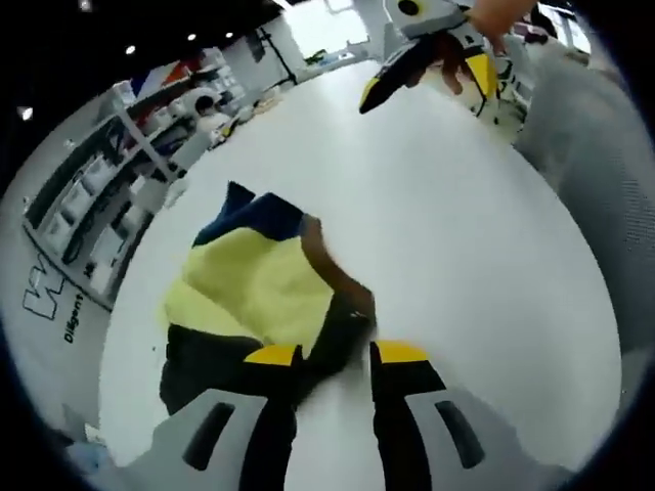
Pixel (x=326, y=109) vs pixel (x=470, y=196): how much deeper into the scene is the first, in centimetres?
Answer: 35.2
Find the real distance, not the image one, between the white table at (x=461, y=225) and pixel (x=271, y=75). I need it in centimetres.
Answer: 537.9
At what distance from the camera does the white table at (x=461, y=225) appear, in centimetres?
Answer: 17.3
